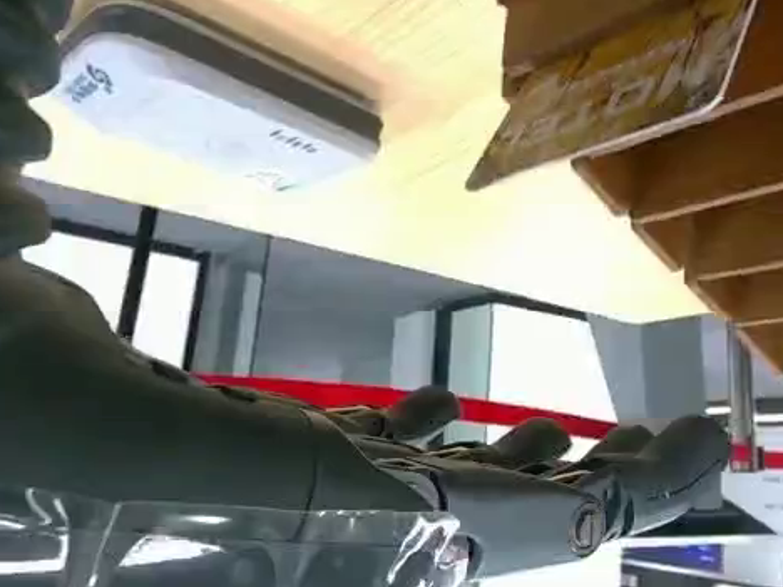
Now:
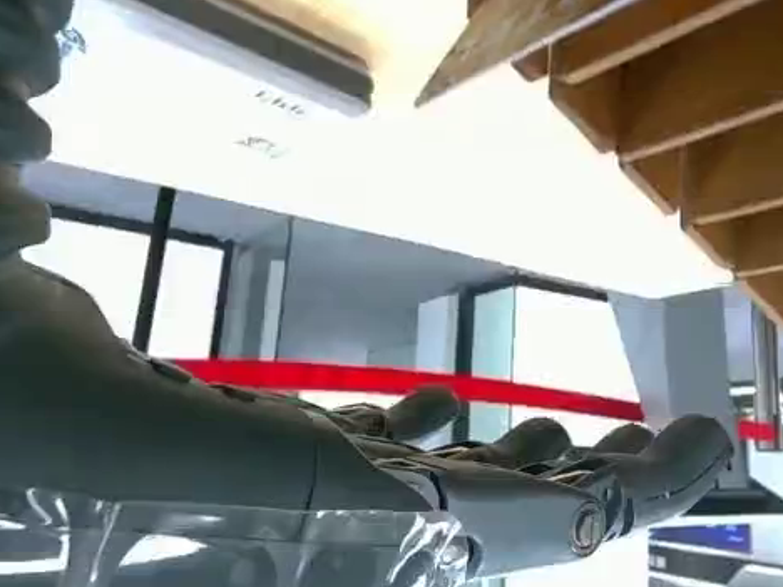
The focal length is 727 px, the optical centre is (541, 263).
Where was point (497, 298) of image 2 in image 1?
[474, 315]
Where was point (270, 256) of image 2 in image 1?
[246, 269]
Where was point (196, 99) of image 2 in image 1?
[212, 136]
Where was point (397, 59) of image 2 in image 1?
[405, 101]
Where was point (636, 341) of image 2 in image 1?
[613, 358]
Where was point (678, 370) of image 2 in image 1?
[655, 386]
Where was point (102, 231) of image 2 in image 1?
[76, 240]
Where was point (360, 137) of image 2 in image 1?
[363, 170]
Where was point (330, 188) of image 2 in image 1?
[328, 215]
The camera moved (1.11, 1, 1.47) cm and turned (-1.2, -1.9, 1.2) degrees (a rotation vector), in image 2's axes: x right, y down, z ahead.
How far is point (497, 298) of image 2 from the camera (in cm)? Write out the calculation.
Same point in image 1: (474, 315)
Lens distortion: small
With the camera's turn undone = (474, 315) rotated by (1.2, 1.9, -1.2) degrees = (499, 301)
Shift in y = 301 − 298 = 3 px, too small to triangulate
Depth by eye ≈ 389.4 cm
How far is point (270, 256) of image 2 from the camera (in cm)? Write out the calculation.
Same point in image 1: (246, 269)
Lens distortion: small
With the camera's turn undone = (246, 269) rotated by (1.2, 1.9, -1.2) degrees = (274, 260)
Shift in x = 274 − 270 = 4 px, too small to triangulate
Depth by eye ≈ 328.3 cm
